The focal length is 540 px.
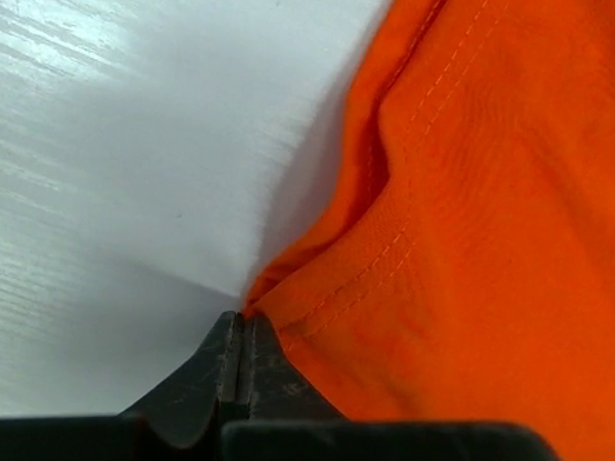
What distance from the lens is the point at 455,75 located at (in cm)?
14.8

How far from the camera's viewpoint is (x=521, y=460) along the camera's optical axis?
0.107 ft

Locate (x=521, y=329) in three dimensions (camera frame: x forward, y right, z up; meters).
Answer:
(0.173, 0.067, -0.031)

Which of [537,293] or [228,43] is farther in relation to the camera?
[537,293]

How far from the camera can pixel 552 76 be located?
15.6 cm

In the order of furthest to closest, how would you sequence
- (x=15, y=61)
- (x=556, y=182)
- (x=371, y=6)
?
(x=556, y=182)
(x=371, y=6)
(x=15, y=61)

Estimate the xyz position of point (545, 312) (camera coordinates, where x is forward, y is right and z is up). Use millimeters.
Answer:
(174, 75, -26)

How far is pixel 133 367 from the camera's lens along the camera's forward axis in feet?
0.467

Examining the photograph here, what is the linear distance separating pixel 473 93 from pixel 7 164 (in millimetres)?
120

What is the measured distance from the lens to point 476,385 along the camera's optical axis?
0.566ft

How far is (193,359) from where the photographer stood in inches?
4.11

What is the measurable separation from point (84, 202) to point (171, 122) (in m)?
0.029

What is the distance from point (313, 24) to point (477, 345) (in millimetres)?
106

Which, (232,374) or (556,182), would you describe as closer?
(232,374)

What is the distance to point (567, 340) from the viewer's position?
7.03 inches

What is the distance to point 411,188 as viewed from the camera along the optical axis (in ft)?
0.490

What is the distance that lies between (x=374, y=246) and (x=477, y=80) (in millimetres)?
52

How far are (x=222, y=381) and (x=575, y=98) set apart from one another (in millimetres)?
129

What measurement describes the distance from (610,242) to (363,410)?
0.091m

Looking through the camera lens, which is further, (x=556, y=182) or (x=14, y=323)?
(x=556, y=182)

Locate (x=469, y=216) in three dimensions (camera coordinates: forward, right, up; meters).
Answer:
(0.159, 0.046, 0.004)

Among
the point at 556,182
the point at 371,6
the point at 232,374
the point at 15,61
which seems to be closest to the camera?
the point at 232,374

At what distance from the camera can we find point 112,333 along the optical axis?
0.456 ft
